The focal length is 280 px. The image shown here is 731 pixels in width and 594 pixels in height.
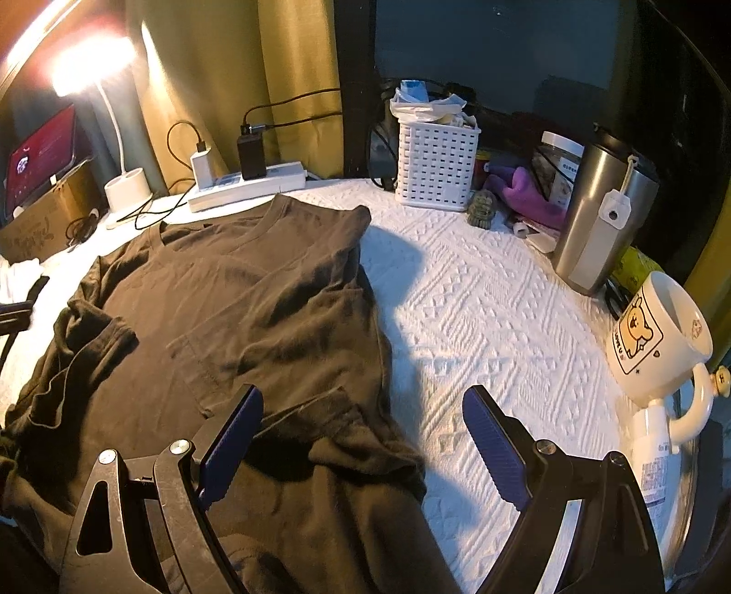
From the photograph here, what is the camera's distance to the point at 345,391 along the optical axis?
14.2cm

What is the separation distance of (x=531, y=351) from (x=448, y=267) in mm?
113

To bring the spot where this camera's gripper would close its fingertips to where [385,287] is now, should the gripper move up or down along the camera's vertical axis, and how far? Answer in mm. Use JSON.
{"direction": "up", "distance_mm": 58}

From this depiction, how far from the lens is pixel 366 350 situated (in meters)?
0.177

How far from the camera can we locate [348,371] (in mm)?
168

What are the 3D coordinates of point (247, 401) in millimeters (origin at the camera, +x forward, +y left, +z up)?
(96, 44, -34)

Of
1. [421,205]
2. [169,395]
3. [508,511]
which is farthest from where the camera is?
[421,205]

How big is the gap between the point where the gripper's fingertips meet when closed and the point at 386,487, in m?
0.050

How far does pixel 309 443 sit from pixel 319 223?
23.1cm

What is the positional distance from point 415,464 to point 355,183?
1.286ft

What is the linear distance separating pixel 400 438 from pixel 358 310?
8.9 centimetres

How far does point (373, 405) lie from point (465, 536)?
0.096 metres

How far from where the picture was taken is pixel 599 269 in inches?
7.70

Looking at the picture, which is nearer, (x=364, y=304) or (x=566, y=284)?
(x=364, y=304)

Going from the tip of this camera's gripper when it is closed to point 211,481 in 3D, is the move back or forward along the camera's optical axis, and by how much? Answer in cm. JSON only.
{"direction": "back", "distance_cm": 6.9}

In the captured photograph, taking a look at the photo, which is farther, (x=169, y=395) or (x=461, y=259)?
(x=461, y=259)

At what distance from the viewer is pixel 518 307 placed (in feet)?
0.738

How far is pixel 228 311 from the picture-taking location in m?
0.214

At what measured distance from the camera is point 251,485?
0.129 metres

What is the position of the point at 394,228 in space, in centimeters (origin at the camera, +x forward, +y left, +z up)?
(30.9, -3.4, 9.5)

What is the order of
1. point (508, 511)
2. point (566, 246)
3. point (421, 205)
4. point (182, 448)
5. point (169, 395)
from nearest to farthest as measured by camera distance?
point (182, 448)
point (508, 511)
point (169, 395)
point (566, 246)
point (421, 205)

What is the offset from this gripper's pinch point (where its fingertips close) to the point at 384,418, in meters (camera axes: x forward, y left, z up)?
(0.019, -0.010, -0.022)

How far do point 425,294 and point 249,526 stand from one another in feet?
0.702

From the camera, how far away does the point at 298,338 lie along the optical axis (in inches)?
7.32

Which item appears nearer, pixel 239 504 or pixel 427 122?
pixel 239 504

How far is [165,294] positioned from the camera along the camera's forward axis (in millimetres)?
231

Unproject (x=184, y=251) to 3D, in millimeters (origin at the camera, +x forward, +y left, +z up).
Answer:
(278, 212, 72)
